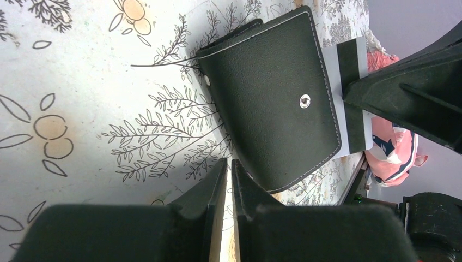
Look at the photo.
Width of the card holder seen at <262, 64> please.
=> 2.8 in.
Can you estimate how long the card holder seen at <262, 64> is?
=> 4.3 in.
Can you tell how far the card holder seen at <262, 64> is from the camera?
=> 5.1 in.
